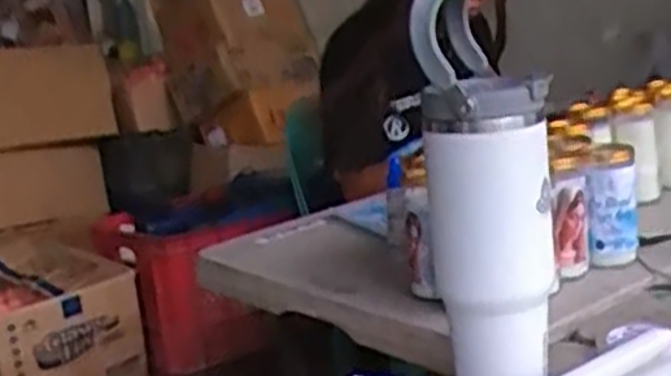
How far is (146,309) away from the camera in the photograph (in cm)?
209.1

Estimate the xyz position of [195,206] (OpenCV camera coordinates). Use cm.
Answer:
(-33.2, 4.5, 231.7)

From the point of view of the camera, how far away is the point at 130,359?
80.86 inches

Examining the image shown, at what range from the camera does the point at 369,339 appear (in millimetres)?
1116

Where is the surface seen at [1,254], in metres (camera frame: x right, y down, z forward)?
(-0.728, 0.147, 2.159)

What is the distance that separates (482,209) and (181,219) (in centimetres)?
163.0

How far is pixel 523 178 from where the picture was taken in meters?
0.76

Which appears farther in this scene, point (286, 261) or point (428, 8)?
point (286, 261)

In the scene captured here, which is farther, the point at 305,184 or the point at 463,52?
the point at 305,184

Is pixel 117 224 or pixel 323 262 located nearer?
pixel 323 262

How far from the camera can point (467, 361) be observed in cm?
80.5

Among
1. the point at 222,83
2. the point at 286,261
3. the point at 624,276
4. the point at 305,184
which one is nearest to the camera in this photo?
the point at 624,276

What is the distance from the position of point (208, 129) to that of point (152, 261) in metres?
0.95

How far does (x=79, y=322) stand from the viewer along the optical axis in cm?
191.6

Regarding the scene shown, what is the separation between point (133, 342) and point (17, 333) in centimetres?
25.8

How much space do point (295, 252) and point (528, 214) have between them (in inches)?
27.02

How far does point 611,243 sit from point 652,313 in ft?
0.38

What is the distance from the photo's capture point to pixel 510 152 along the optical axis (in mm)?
746

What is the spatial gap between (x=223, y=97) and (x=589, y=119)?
5.449 ft

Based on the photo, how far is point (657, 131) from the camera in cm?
140.3

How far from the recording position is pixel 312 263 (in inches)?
57.43

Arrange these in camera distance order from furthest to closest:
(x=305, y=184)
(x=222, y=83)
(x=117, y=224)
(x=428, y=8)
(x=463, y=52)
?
(x=222, y=83) > (x=117, y=224) > (x=305, y=184) > (x=463, y=52) > (x=428, y=8)

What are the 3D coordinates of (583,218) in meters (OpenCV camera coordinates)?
(0.287, 0.035, 1.100)
